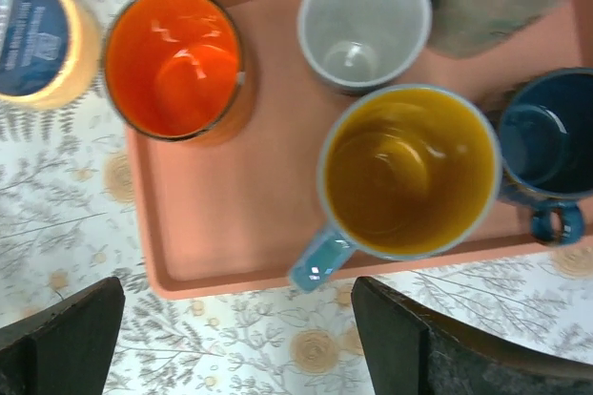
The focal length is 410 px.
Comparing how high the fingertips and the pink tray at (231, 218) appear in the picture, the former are lower.
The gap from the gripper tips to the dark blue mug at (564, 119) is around 27.2 cm.
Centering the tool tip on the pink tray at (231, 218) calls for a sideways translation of 0.6 cm left.
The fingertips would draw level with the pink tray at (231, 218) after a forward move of 14.1 cm.
